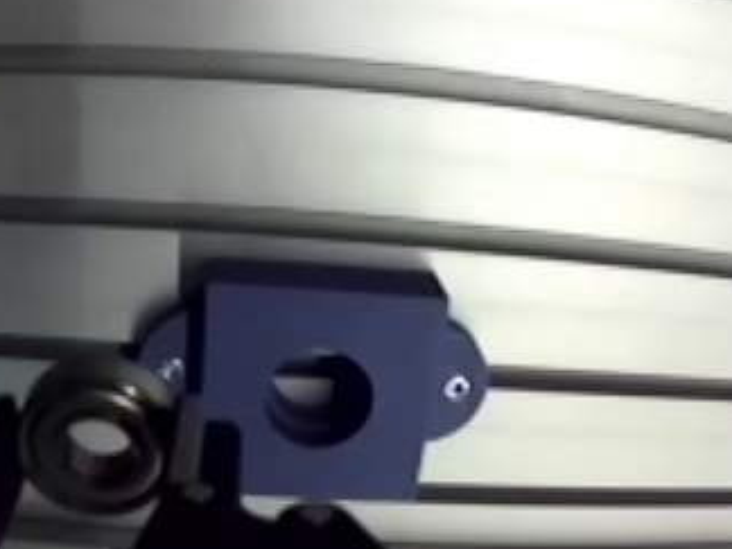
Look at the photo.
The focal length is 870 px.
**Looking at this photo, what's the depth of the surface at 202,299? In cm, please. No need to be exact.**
roughly 27cm

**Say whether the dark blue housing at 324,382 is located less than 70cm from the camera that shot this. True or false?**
true

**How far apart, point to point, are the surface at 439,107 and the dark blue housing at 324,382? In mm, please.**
roughly 100mm

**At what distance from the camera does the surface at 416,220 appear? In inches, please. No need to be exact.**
roughly 11in

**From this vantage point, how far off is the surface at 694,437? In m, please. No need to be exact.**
roughly 0.33m

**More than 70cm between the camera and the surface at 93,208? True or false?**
false

